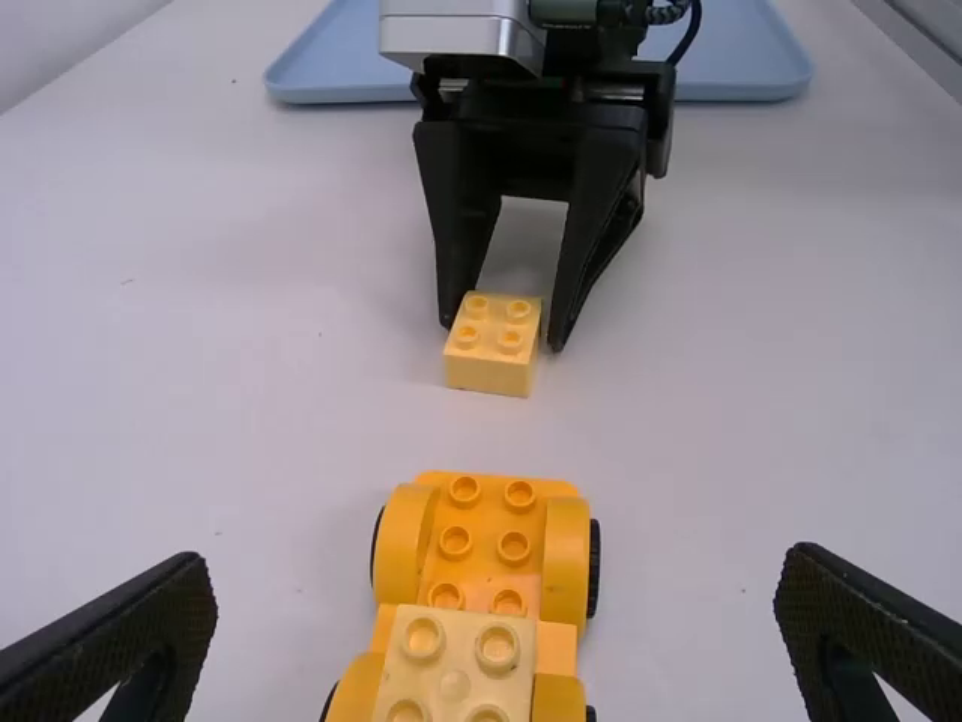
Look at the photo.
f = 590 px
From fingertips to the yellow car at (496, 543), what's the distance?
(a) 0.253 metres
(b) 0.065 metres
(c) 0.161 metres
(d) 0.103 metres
(b)
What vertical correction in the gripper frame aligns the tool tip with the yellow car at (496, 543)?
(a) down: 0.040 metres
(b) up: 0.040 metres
(a)
